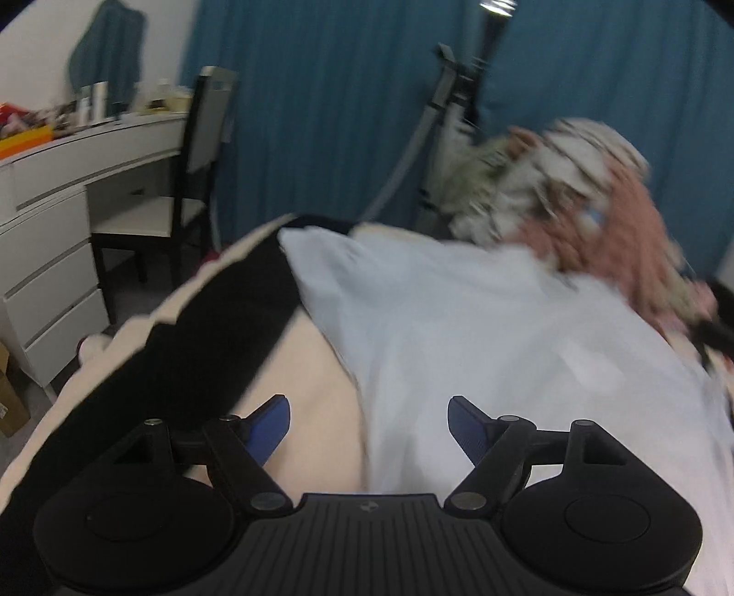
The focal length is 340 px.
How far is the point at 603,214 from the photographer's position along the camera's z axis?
86.0 centimetres

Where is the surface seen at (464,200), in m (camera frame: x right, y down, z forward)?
(0.351, -0.454, 1.195)

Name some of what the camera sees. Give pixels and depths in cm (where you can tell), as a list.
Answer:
- cream cover (317, 413): 26.3 cm
- white desk (51, 220)

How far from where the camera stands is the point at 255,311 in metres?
0.318

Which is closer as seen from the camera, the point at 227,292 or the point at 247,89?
the point at 227,292

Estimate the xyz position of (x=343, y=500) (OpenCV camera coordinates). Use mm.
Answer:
(-5, 35, 61)

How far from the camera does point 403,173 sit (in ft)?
4.018

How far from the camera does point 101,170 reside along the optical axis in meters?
0.729

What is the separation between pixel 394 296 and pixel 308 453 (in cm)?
19.7

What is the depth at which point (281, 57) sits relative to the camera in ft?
3.701

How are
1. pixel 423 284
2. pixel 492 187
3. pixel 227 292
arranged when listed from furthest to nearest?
pixel 492 187 → pixel 423 284 → pixel 227 292

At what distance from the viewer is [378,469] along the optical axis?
230 mm

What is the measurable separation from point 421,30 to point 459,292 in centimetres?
130.2

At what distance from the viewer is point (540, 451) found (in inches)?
3.28

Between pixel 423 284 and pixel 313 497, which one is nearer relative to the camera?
pixel 313 497

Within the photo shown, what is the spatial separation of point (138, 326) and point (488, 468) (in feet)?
0.989

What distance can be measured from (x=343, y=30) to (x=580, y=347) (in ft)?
4.803

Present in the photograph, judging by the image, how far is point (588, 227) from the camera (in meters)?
0.905
